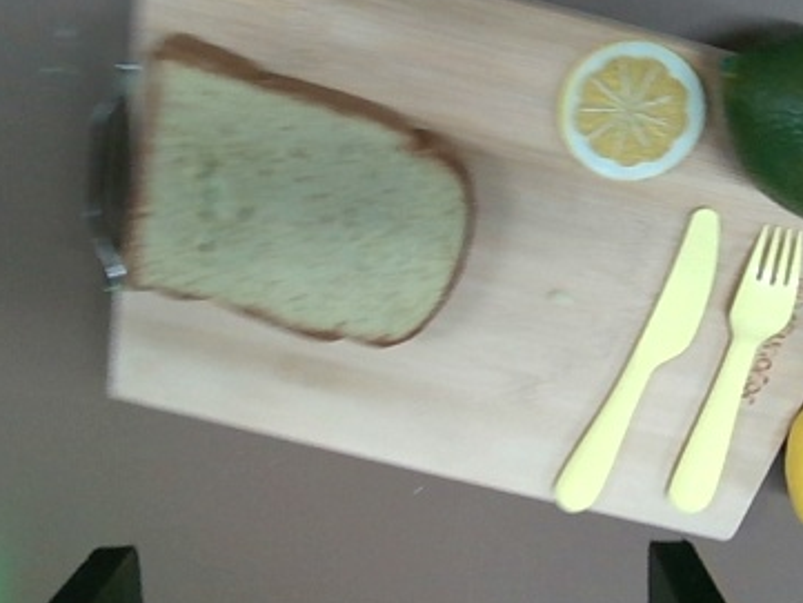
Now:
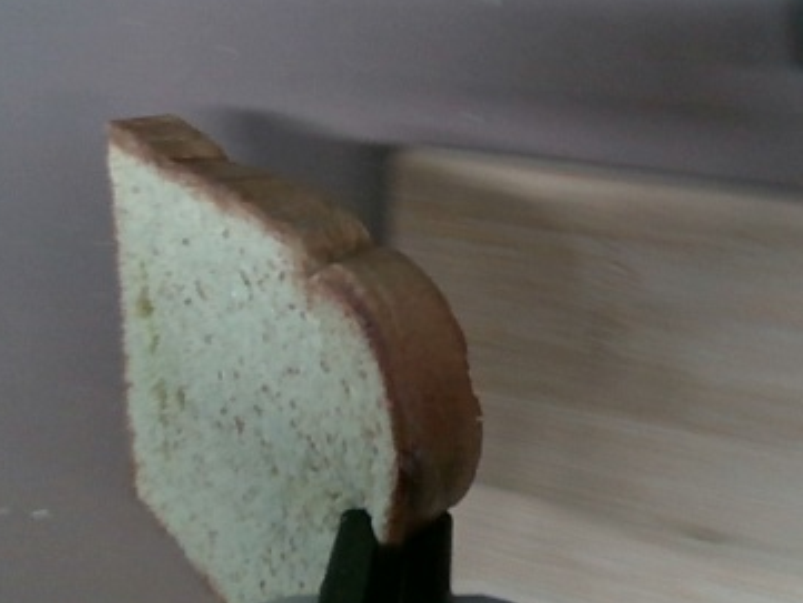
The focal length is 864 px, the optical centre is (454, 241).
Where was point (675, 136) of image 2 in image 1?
out of view
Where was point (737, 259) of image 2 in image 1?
[395, 16]
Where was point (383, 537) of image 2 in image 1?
on the gripper
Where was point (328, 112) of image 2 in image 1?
out of view
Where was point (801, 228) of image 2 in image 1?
out of view
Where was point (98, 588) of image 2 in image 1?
out of view
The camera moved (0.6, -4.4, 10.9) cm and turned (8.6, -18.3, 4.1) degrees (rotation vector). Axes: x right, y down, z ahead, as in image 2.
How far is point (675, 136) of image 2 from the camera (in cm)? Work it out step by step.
In image 1: out of view, so can't triangulate
Depth by eye ≈ 24.1 cm
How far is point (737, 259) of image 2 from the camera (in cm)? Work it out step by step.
In image 1: (395, 16)
Lens distortion: small
Corrected for the turn = (395, 16) rotated by (-8.6, 18.3, -4.1) degrees = (662, 142)
Disparity in y = 142 - 259 = -117 px
Pixels from centre = 142 - 241 = -99 px
Depth = (focal length × move down - pixels from centre × move ahead) / disparity = (864 × (-4.4) - (-99) × 10.9) / (-117) = (-3801.6 - (-1079.1)) / (-117) = -2722.5 / (-117) = 23.3 cm
